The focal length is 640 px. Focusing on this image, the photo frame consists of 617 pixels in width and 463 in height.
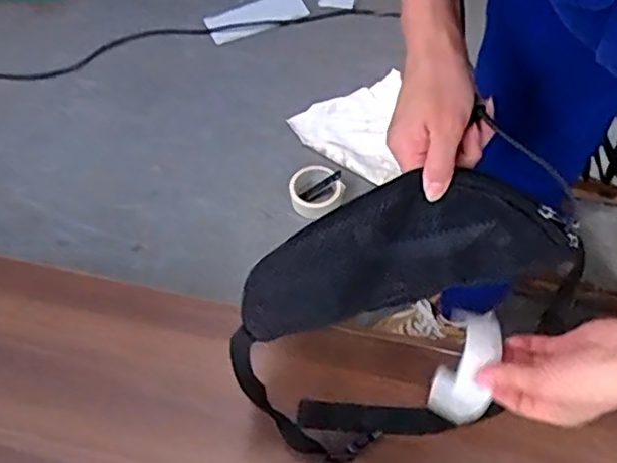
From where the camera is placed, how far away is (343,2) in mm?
1426

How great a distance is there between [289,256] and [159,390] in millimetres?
349

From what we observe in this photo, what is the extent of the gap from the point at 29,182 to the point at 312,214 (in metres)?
0.567

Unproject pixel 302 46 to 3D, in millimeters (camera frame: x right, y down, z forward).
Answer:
(-13, -389, 1351)

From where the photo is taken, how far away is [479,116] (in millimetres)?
457

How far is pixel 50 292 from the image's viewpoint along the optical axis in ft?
2.905

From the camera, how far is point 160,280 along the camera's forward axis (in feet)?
3.642

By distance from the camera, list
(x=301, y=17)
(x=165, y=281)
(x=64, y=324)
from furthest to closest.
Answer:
(x=301, y=17) > (x=165, y=281) > (x=64, y=324)

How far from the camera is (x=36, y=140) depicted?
1301 mm

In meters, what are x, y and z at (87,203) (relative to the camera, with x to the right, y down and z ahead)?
(-0.417, -0.052, 1.208)

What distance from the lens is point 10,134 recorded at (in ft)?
4.319

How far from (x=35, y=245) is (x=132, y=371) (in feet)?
1.646

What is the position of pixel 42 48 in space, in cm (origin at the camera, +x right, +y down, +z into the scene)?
(-57.6, -39.6, 139.3)

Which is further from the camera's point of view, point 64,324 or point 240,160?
point 240,160

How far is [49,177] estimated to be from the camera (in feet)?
4.113

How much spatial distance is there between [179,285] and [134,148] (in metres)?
0.321

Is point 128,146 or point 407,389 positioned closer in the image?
point 407,389

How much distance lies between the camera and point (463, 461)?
0.705 m

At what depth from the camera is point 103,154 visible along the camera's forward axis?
125.9 centimetres

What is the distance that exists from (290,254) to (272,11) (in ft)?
3.380

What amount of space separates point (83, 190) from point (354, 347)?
69.6cm

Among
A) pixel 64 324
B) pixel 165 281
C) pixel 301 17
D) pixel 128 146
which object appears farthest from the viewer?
pixel 301 17

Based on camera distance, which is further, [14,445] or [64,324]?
[64,324]
